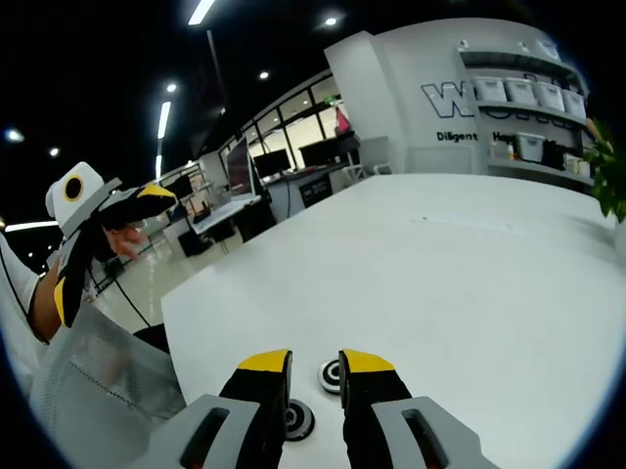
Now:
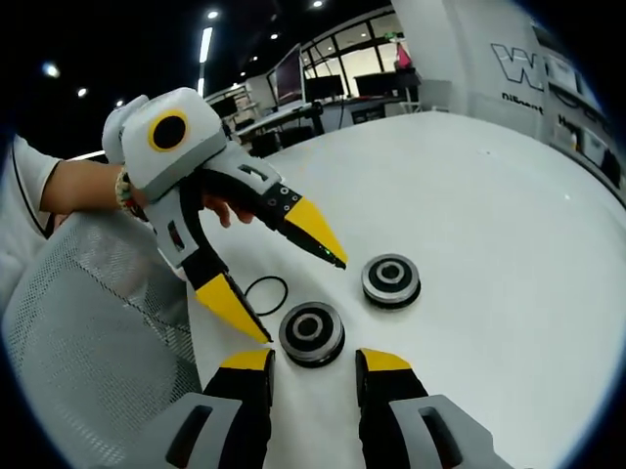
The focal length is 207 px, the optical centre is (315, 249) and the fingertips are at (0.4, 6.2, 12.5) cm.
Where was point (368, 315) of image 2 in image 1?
[328, 400]
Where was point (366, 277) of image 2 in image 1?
[321, 377]
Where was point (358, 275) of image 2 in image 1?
[315, 375]
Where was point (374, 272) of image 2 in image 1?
[326, 370]
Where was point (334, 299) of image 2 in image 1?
[301, 393]
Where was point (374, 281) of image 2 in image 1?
[327, 379]
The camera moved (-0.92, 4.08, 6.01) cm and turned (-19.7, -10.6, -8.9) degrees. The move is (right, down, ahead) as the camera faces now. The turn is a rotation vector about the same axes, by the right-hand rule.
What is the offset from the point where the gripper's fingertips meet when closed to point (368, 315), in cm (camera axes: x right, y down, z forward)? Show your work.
Match in image 1: (328, 400)
Lens distortion: too large to triangulate
Estimated depth: about 13.6 cm
Right of the camera: about 3.7 cm
Down from the camera: about 4.6 cm
From the fingertips = (right, down, depth) - fingertips = (3.7, 4.6, 13.6) - (0.4, 6.2, 12.5) = (3.3, -1.6, 1.1) cm
Is that point where the fingertips would close? maybe
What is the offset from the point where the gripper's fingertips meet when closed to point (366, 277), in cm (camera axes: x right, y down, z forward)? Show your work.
Match in image 1: (321, 377)
Lens distortion: too large to triangulate
Estimated depth: about 13.8 cm
Right of the camera: about 3.5 cm
Down from the camera: about 2.0 cm
From the fingertips = (right, down, depth) - fingertips = (3.5, 2.0, 13.8) - (0.4, 6.2, 12.5) = (3.1, -4.2, 1.3) cm
Is that point where the fingertips would close? no
